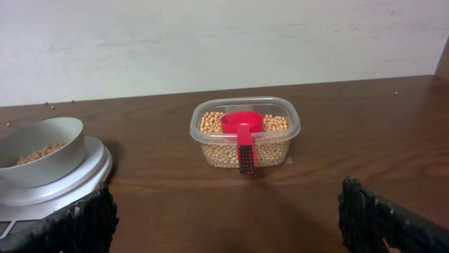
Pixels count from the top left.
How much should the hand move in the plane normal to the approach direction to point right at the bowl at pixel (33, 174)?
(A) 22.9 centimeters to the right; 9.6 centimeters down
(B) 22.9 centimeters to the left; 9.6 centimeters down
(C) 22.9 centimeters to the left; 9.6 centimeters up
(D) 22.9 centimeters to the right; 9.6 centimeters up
B
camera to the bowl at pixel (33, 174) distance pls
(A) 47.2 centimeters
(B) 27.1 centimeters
B
